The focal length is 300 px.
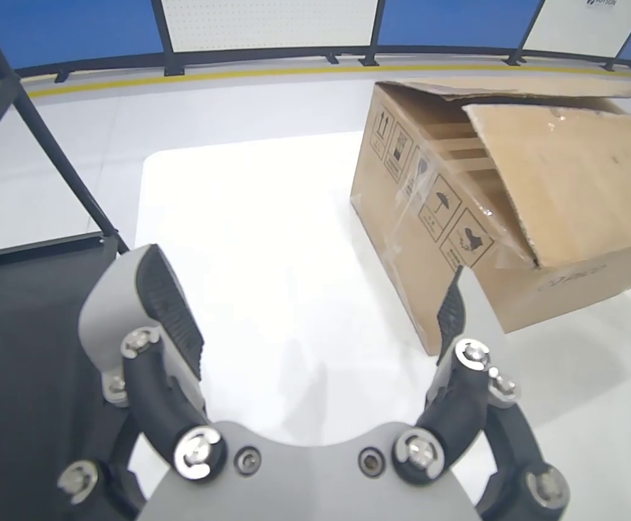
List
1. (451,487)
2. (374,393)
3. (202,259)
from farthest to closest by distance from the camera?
1. (202,259)
2. (374,393)
3. (451,487)

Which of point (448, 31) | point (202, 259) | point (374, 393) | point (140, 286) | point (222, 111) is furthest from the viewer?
point (448, 31)

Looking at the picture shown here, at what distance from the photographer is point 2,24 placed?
141.0cm

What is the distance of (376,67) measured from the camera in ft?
7.31

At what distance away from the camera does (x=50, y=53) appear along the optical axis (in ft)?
5.26

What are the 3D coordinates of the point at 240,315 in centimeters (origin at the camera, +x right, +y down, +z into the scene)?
(-7.8, 5.7, 30.6)

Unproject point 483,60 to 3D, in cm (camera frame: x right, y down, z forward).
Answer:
(149.9, -178.5, 251.4)

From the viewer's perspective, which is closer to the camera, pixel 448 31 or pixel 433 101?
pixel 433 101

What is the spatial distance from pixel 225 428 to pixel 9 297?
706 mm

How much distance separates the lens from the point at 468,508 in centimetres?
5.1

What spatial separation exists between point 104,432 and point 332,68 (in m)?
2.56

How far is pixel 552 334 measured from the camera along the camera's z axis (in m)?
0.32

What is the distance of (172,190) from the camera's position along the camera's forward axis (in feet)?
1.32

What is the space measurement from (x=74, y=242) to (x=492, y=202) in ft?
2.39

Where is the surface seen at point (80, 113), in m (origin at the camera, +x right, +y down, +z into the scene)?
(-1.320, -0.822, 1.543)

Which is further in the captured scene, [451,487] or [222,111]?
[222,111]

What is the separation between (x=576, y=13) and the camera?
2.22m

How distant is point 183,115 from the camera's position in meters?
1.61

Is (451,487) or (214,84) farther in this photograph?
(214,84)

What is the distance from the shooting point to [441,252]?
0.24 m

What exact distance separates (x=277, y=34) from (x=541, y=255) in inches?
95.17

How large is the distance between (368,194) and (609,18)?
151.80 inches

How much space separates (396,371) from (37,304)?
0.62 m
